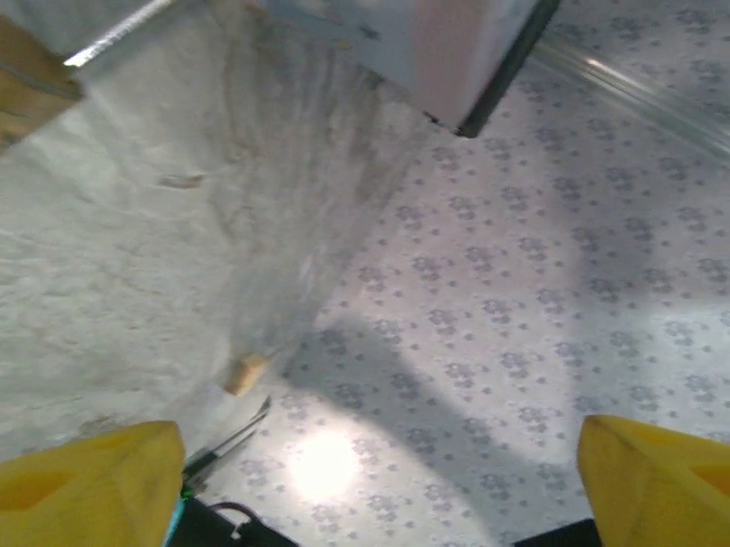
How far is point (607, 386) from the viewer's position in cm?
66.2

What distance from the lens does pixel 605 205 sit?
0.699m

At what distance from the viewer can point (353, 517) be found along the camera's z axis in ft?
2.100

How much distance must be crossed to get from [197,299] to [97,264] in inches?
3.34

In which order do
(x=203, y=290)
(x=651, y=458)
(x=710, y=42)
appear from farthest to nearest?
(x=710, y=42), (x=203, y=290), (x=651, y=458)

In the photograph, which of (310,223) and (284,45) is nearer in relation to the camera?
(284,45)

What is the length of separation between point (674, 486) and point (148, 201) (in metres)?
0.156

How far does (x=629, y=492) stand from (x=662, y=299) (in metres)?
0.735

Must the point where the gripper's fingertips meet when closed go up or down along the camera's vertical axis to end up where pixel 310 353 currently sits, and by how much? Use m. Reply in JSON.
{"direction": "down", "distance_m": 0.085}

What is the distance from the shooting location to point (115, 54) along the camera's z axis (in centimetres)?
11.0

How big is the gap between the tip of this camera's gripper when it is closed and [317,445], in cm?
60.2

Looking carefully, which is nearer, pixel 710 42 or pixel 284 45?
pixel 284 45

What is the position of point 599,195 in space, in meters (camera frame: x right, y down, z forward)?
(0.374, -0.123, 0.702)

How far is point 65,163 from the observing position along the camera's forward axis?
114 mm

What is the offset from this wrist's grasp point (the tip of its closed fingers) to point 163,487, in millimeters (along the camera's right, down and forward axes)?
(-40, 6, -9)

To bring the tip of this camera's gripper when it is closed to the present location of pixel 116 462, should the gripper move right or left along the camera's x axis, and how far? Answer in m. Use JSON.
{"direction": "left", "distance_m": 0.042}

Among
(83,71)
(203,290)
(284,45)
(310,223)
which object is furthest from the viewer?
(310,223)

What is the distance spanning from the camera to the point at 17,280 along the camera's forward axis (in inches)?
4.66

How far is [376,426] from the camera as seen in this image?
655mm

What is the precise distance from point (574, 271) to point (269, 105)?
2.041 ft

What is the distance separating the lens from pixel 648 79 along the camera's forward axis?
26.29 inches

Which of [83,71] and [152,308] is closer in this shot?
[83,71]

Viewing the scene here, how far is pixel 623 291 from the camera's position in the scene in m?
0.681

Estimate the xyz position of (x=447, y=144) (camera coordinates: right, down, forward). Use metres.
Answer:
(0.136, -0.206, 0.712)

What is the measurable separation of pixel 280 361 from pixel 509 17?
0.472 m

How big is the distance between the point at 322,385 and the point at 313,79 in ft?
1.714

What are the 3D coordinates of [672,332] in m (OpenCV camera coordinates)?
(0.470, 0.089, 0.672)
